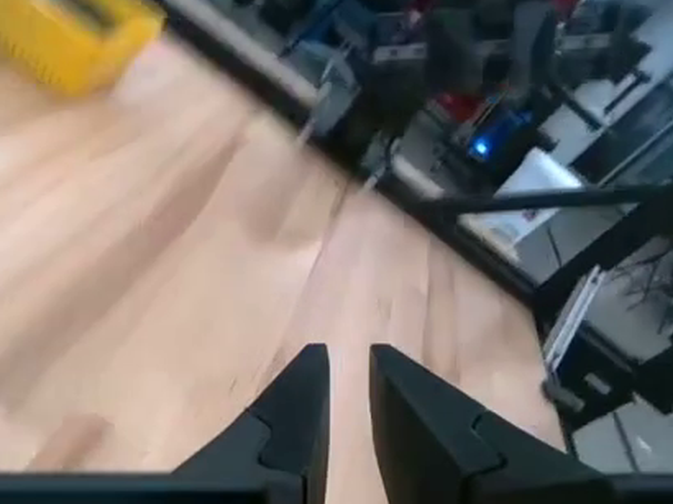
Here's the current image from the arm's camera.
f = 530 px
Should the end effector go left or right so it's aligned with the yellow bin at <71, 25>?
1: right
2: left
2: left
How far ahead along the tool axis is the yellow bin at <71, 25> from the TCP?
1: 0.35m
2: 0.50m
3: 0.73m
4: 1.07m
1: 0.35m
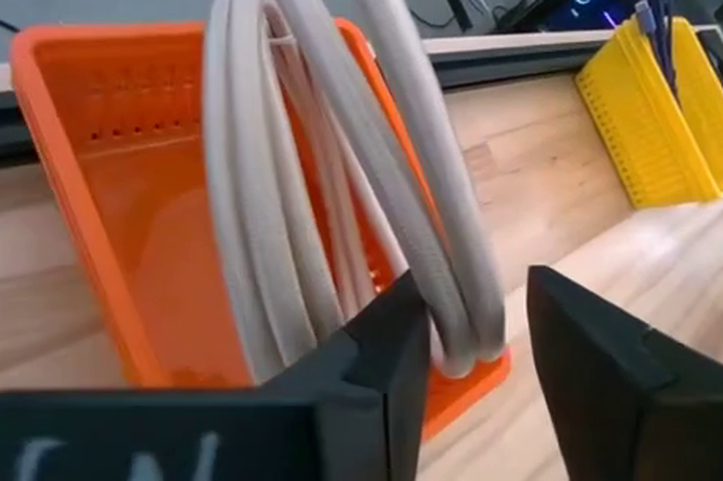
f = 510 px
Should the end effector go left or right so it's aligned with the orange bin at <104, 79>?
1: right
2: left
2: left
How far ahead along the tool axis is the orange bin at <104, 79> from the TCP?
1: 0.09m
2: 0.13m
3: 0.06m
3: 0.06m
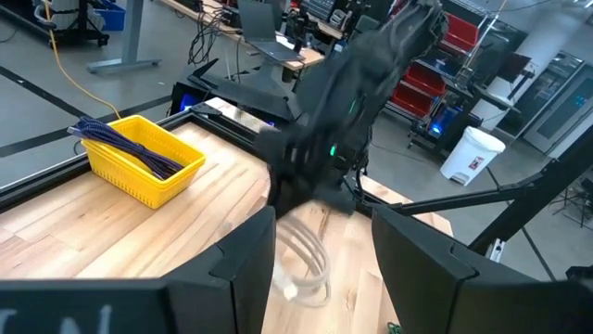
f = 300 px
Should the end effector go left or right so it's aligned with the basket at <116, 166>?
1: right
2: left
2: left
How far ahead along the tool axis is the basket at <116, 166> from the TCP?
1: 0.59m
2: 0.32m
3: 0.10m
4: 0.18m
2: 0.32m
